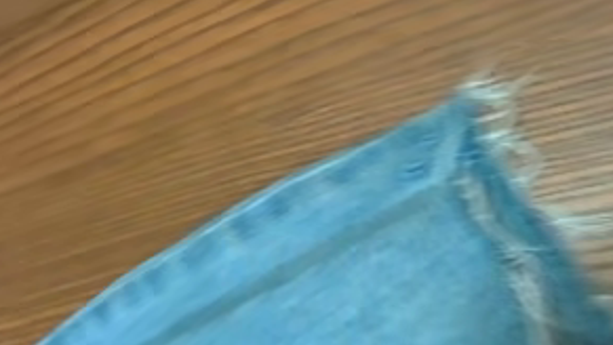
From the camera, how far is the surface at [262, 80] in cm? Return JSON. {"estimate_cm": 26.8}
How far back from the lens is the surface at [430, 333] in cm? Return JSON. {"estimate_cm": 22.4}
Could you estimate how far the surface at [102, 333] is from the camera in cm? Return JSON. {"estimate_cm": 28.0}
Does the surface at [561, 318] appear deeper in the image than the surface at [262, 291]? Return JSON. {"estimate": false}
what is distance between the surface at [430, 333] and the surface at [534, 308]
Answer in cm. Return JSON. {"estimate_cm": 3.5}
